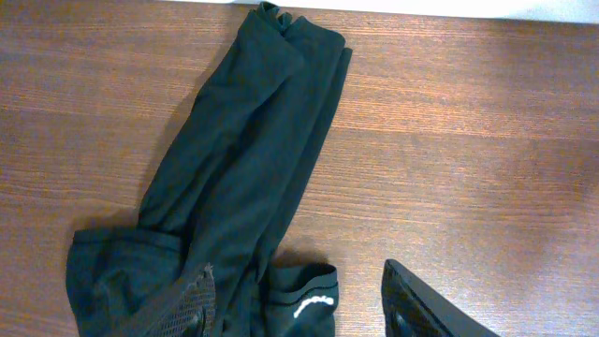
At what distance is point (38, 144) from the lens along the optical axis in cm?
34.9

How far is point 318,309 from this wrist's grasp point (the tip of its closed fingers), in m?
0.256

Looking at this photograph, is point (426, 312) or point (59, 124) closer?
point (426, 312)

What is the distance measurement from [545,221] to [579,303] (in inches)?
3.81

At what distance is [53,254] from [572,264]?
23.14 inches

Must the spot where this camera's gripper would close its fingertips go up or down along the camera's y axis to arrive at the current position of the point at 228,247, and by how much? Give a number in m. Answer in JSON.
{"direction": "down", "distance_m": 0.049}

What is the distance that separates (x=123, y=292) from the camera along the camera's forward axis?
0.306 metres

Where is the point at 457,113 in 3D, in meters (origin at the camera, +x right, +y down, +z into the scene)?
(0.188, -0.066, 0.362)

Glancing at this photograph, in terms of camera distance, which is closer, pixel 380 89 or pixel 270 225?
pixel 270 225

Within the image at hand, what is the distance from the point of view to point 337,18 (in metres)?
0.372

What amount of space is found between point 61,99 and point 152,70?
111 millimetres

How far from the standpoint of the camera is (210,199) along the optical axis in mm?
327

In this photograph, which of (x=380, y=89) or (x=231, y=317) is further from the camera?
(x=380, y=89)

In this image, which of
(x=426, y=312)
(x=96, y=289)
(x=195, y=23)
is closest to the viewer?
(x=426, y=312)

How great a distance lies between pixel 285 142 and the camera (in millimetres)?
336

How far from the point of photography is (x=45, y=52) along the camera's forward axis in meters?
0.362

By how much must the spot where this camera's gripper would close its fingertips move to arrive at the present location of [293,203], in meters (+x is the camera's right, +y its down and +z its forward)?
(-0.007, 0.005, 0.246)

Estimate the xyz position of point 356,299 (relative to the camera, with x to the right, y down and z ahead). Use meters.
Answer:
(0.062, 0.144, 0.337)

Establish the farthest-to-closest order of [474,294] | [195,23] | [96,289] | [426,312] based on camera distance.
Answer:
[195,23] > [474,294] > [96,289] > [426,312]

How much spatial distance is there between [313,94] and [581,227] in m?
0.349

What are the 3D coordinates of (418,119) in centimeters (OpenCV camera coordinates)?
(14.1, -5.9, 36.1)

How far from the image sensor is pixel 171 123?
355mm

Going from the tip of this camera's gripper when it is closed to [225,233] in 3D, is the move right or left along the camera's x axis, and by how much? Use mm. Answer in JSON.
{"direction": "left", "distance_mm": 78}

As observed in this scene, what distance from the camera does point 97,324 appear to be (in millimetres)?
309

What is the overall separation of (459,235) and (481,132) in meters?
0.125

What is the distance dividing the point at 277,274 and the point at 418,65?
0.294m

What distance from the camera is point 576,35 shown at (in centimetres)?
37.6
